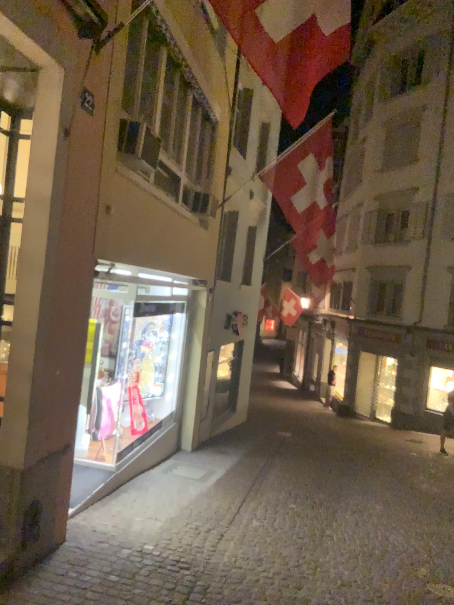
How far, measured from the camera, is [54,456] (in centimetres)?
388

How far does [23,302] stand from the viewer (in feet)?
11.7

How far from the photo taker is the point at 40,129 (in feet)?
11.7

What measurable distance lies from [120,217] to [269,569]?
10.8 feet

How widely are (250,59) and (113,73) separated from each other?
1.24 metres

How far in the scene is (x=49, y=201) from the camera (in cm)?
349

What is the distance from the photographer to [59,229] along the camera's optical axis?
142 inches

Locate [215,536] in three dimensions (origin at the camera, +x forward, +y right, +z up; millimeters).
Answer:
(4652, -101, -2206)

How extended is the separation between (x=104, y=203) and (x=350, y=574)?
3.76 meters

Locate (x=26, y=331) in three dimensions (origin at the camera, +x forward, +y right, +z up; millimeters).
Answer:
(3564, -1406, -246)

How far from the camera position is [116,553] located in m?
4.03

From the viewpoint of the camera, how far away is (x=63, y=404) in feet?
12.8

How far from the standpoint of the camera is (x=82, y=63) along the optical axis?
3.65 metres

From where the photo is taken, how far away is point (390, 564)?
4426mm

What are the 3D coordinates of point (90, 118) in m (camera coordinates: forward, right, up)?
(3.86, -1.04, 1.35)
